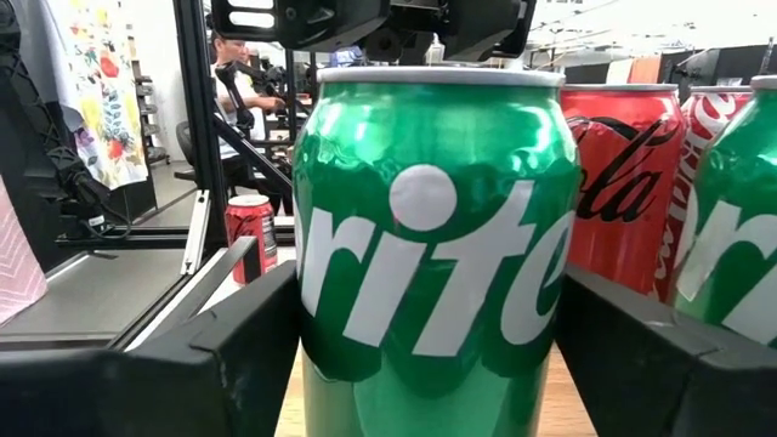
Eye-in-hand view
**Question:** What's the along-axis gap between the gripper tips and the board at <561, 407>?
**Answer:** roughly 0.9in

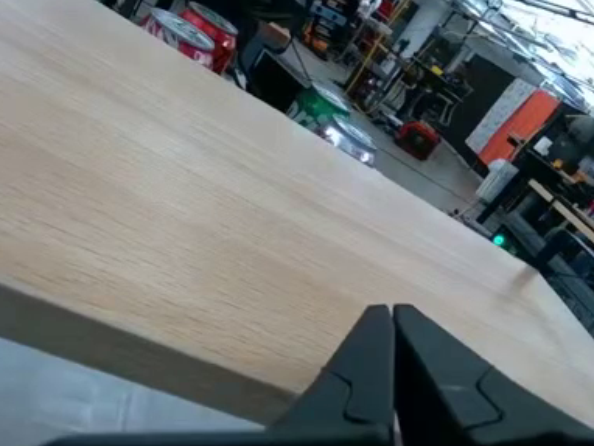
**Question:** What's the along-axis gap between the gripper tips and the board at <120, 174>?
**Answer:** roughly 1.1in

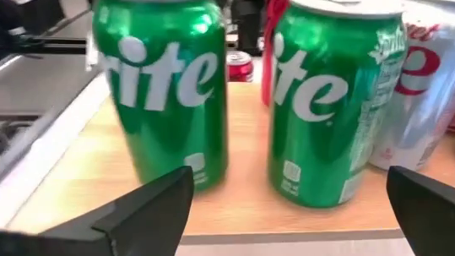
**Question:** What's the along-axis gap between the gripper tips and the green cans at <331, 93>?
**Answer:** roughly 1.2in

